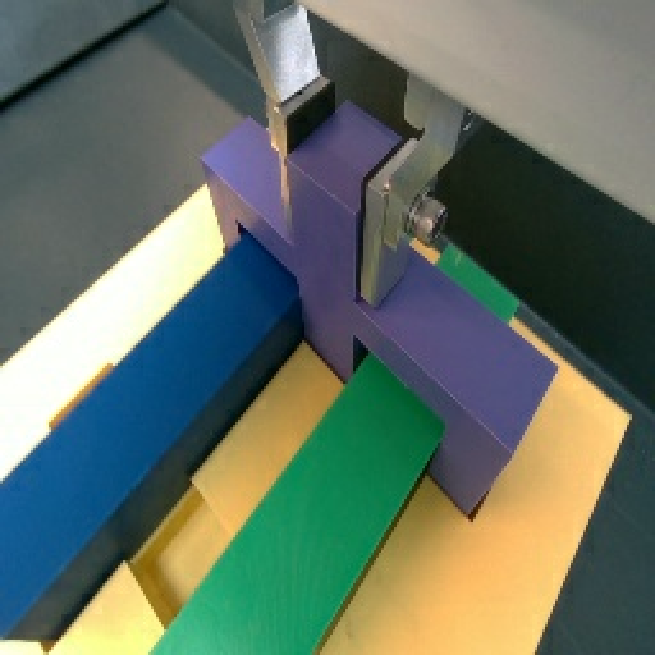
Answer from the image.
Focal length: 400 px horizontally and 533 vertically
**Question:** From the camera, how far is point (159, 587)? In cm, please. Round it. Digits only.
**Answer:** 17

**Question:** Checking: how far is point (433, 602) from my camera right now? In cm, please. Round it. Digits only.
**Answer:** 15

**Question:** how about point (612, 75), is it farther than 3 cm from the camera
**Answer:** yes

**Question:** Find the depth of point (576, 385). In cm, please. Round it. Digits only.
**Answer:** 19

